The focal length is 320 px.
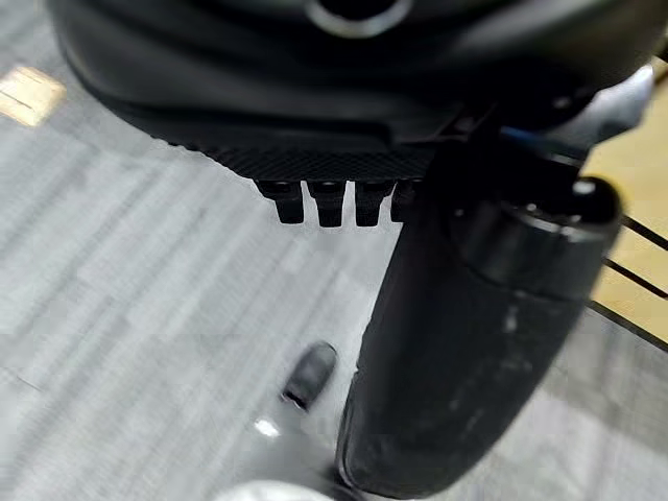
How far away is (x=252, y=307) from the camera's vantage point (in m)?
0.625

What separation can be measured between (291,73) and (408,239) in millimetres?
33

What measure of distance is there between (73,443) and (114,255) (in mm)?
331

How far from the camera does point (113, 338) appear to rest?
57.5 centimetres

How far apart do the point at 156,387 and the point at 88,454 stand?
0.450ft

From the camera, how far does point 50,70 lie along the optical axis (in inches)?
28.56

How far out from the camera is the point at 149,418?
545 millimetres

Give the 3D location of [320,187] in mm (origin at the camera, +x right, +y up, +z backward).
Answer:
(-11, 29, -122)

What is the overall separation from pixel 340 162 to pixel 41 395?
0.739m

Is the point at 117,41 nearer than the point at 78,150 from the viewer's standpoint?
Yes

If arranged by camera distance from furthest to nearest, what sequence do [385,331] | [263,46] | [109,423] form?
1. [109,423]
2. [385,331]
3. [263,46]

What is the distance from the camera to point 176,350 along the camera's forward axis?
0.583m

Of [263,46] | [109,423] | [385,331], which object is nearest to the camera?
[263,46]

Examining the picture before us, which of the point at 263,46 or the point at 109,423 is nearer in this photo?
the point at 263,46

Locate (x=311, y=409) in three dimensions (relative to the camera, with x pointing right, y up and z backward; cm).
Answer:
(-7.0, -26.8, -58.1)

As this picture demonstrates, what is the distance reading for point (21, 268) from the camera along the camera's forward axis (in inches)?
23.19

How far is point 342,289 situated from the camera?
2.179ft

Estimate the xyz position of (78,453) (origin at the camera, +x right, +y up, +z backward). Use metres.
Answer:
(-0.447, -0.313, -0.515)

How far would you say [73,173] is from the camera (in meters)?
0.661

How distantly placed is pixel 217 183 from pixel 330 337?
420mm

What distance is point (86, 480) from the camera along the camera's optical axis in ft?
1.655

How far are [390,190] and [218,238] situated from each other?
60.0 centimetres

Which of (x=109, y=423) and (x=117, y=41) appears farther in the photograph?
(x=109, y=423)
